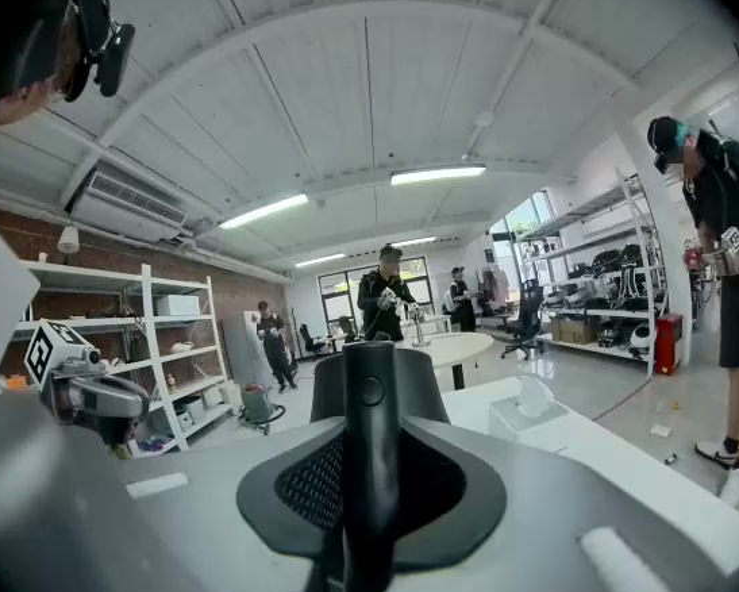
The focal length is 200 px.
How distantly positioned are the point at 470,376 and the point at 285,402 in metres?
2.652

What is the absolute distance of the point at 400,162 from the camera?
7.710 ft

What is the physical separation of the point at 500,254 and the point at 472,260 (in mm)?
924

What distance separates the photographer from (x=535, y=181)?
8.889 ft

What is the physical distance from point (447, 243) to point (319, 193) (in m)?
4.160

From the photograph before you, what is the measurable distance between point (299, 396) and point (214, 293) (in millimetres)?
2402

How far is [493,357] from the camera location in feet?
9.172

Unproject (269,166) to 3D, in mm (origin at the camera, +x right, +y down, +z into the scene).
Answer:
(-1108, -1449, 1976)

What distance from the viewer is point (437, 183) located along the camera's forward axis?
9.446 ft

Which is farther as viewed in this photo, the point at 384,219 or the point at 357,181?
the point at 384,219

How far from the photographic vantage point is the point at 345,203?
10.264 feet

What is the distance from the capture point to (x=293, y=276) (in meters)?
5.478

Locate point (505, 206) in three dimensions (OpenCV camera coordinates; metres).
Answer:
(2.726, -1.867, 3.518)

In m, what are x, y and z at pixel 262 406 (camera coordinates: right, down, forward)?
(-1.306, 1.309, 2.109)

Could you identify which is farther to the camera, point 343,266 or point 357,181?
point 343,266

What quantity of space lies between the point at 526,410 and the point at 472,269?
19.397 feet

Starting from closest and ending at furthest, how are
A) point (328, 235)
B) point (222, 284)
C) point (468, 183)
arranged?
point (468, 183) < point (222, 284) < point (328, 235)

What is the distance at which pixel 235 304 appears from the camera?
12.399 feet

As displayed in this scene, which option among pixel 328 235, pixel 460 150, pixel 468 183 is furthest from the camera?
pixel 328 235

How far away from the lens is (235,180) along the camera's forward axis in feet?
6.543

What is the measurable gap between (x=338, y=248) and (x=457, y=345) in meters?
4.114

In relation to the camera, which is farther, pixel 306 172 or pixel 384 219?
pixel 384 219

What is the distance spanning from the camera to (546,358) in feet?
6.941
